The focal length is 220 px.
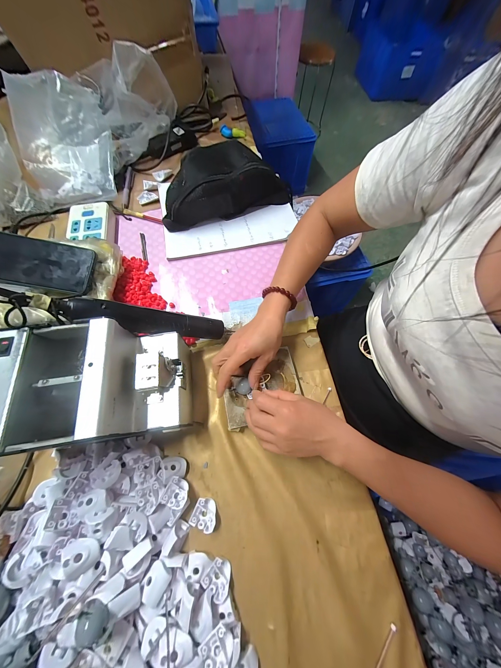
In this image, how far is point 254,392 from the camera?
30.0 cm

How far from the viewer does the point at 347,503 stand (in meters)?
0.313

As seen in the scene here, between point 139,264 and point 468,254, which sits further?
point 139,264

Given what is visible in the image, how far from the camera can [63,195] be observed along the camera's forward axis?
522 millimetres

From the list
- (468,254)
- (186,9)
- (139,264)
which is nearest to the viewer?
(468,254)

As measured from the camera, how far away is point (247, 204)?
1.618 feet

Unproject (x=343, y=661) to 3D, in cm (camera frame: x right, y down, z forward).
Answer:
(10.6, 37.1, 26.2)

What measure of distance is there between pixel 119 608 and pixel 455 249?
47.4 centimetres

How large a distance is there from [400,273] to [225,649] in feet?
1.452

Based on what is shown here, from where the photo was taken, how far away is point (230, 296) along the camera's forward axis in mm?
429

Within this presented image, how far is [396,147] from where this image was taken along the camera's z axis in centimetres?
21.9

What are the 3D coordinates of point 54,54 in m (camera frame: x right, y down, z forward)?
(-0.512, -0.733, 0.564)

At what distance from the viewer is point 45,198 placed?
53.9cm

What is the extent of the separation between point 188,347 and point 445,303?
343 millimetres

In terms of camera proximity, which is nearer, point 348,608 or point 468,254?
point 468,254

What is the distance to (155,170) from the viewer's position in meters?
0.594

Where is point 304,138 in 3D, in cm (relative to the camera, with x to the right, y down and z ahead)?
(37.6, -136.7, 149.8)

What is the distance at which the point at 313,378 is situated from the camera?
1.224 feet

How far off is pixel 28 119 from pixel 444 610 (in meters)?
1.508

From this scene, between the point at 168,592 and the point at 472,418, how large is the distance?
1.220ft

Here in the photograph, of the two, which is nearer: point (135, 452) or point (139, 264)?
point (135, 452)

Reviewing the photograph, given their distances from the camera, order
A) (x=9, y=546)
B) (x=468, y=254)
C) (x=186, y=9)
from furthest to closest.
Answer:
(x=186, y=9) > (x=9, y=546) > (x=468, y=254)

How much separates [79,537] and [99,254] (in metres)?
0.408
